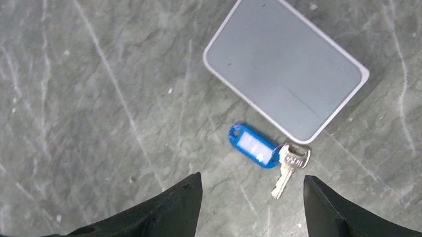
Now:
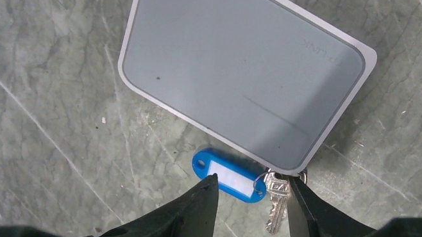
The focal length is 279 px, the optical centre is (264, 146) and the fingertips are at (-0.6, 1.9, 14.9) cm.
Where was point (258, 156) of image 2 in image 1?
[283, 128]
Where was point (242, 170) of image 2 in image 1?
[265, 141]
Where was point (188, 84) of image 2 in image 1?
[249, 72]
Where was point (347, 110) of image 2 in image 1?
[346, 109]
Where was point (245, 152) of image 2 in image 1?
[274, 124]
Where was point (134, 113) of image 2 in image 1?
[195, 89]
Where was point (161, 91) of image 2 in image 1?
[229, 74]
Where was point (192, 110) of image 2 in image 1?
[247, 89]
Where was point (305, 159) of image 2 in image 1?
[313, 135]
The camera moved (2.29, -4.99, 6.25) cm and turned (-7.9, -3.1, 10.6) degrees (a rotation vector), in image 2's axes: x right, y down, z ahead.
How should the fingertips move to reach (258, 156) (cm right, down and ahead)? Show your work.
Match in image 1: (283, 128)
Lens distortion: small
Without the rotation = (283, 128) rotated by (7.9, 3.1, -10.6) degrees = (291, 84)
Disparity in y = 84 - 156 = -72 px
Pixels from centre = 84 - 146 = -62 px
Depth = (focal length * move down - pixels from centre * move ahead) / disparity = (279 * (-4.99) - (-62) * 6.25) / (-72) = (-1392.21 - (-387.5)) / (-72) = -1004.71 / (-72) = 14.0 cm
Right of the camera = (x - centre x) * depth / focal length = (258 - 264) * 14.0 / 279 = -0.3 cm
Down from the camera = (y - centre y) * depth / focal length = (156 - 146) * 14.0 / 279 = 0.5 cm
Offset = (right, down, depth) - fingertips = (-0.3, 0.5, 14.0) - (-0.6, 1.9, 14.9) = (0.3, -1.4, -0.9) cm
Between the fingers? maybe
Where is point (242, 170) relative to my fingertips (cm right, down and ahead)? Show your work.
Match in image 1: (265, 141)
Lens distortion: small
Without the rotation = (265, 141) rotated by (7.9, 3.1, -10.6) degrees = (276, 101)
Disparity in y = 101 - 170 = -69 px
Pixels from centre = 101 - 146 = -45 px
Depth = (focal length * move down - pixels from centre * move ahead) / disparity = (279 * (-4.99) - (-45) * 6.25) / (-69) = (-1392.21 - (-281.25)) / (-69) = -1110.96 / (-69) = 16.1 cm
Right of the camera = (x - centre x) * depth / focal length = (242 - 264) * 16.1 / 279 = -1.3 cm
Down from the camera = (y - centre y) * depth / focal length = (170 - 146) * 16.1 / 279 = 1.4 cm
Offset = (right, down, depth) - fingertips = (-1.3, 1.4, 16.1) - (-0.6, 1.9, 14.9) = (-0.7, -0.5, 1.2) cm
Between the fingers? maybe
